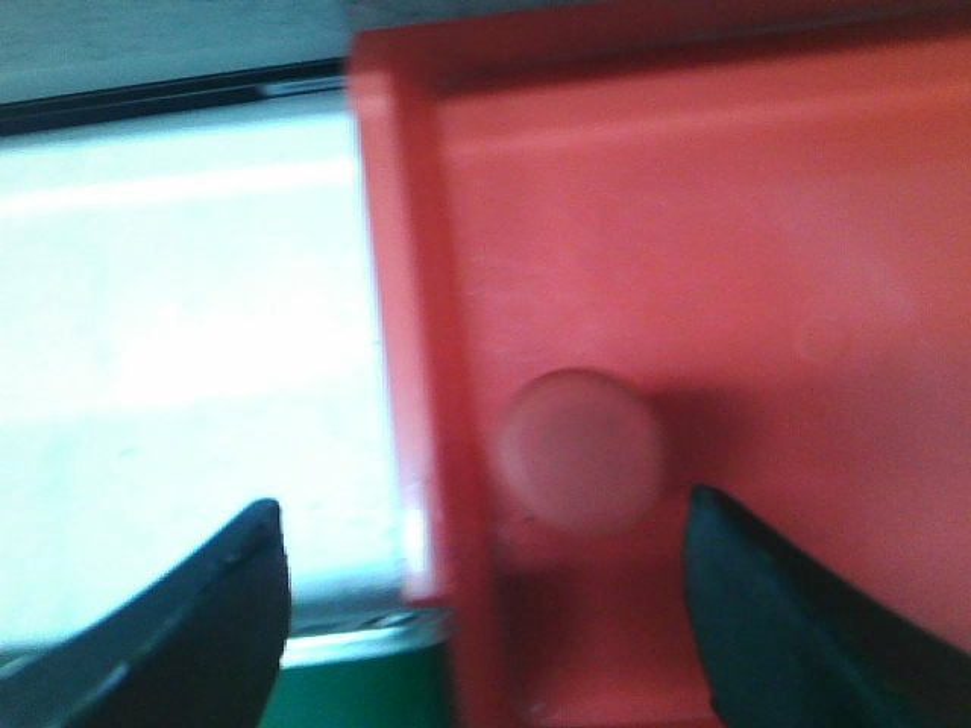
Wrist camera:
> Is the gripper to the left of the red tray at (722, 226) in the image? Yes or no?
Yes
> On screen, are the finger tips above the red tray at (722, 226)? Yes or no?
No.
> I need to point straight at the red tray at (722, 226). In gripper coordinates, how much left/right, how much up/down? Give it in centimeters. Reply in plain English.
Move 7.6cm to the right and 2.1cm up.
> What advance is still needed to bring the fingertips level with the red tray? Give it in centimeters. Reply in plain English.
Looks like 14.9cm.
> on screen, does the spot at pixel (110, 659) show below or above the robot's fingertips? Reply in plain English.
The spot at pixel (110, 659) appears below the robot's fingertips in the shot.
